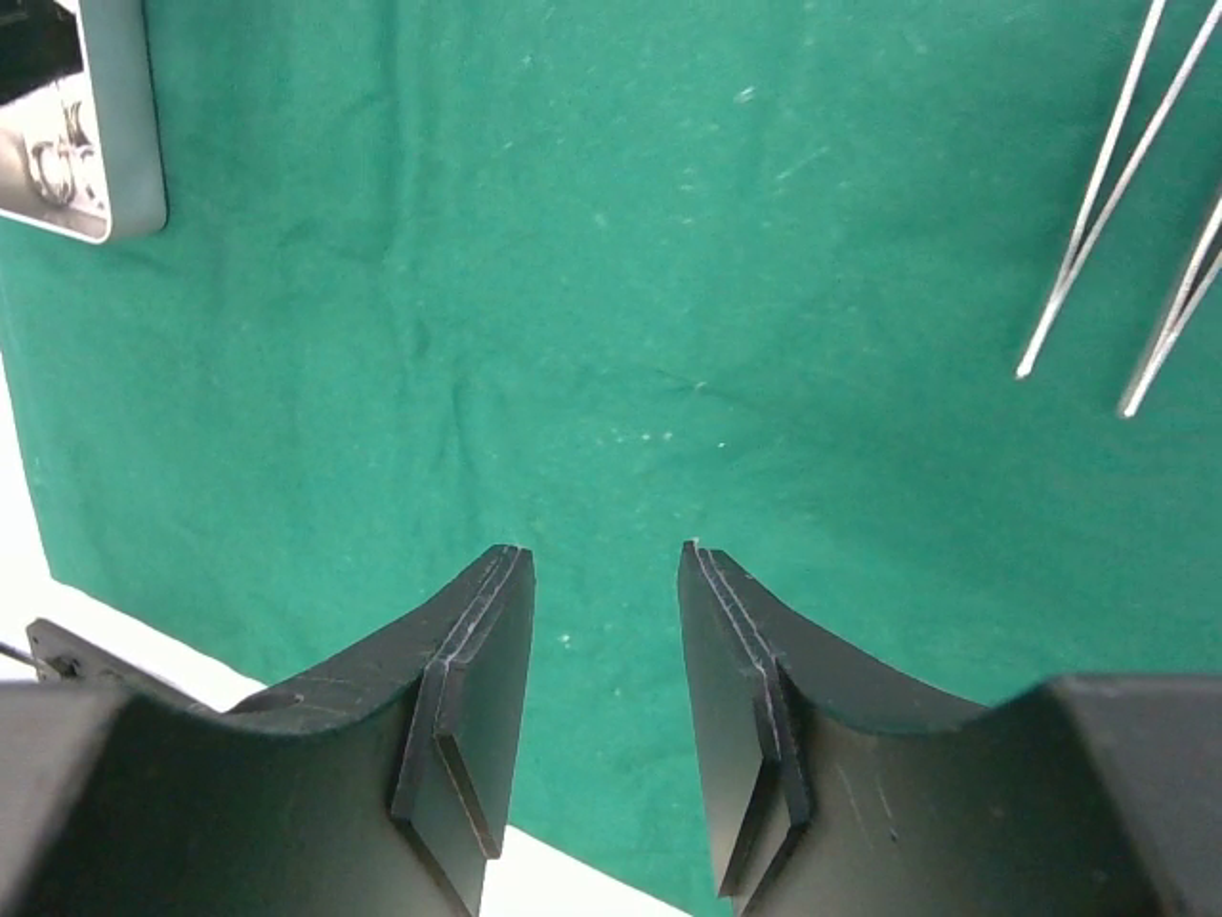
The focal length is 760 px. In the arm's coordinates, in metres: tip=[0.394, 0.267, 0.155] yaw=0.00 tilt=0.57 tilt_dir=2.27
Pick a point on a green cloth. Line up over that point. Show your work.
Green cloth: at (596, 285)
Going straight down, the gripper lands at: (751, 351)
Error right in the picture ≈ -0.060 m
Error up in the picture ≈ 0.018 m
Picture right, in the arm's axes = (cos(yaw), sin(yaw)) = (cos(0.00), sin(0.00)) = (1.000, 0.000)
Picture up, in the arm's axes = (-sin(yaw), cos(yaw)) = (0.000, 1.000)
Move = error right × picture right + error up × picture up = -0.060 × (1.000, 0.000) + 0.018 × (0.000, 1.000) = (-0.060, 0.018) m
Goal = tip + move = (0.394, 0.267) + (-0.060, 0.018) = (0.334, 0.285) m
Length of the move = √((-0.060)² + 0.018²) = 0.063 m
Lined up before the move (within 0.02 m)? 0.063 ≥ 0.02, so no
